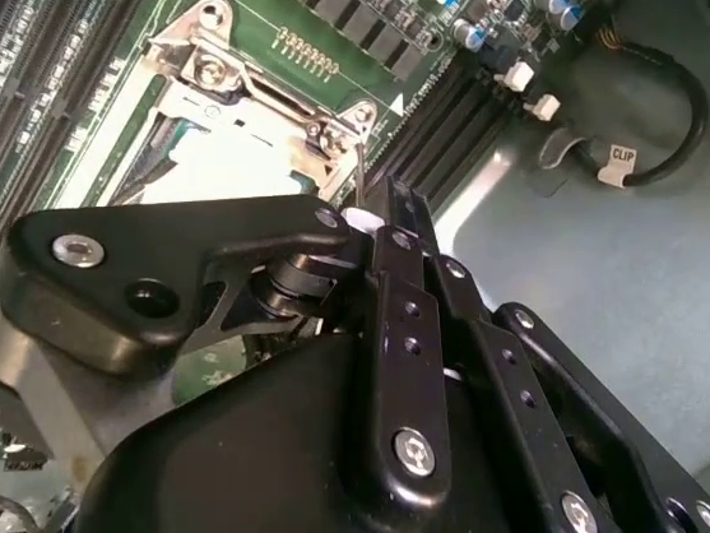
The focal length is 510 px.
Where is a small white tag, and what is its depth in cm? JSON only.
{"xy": [622, 156], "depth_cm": 16.7}
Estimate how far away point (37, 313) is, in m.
0.063
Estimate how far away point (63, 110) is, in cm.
12.8
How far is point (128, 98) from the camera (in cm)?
13.3
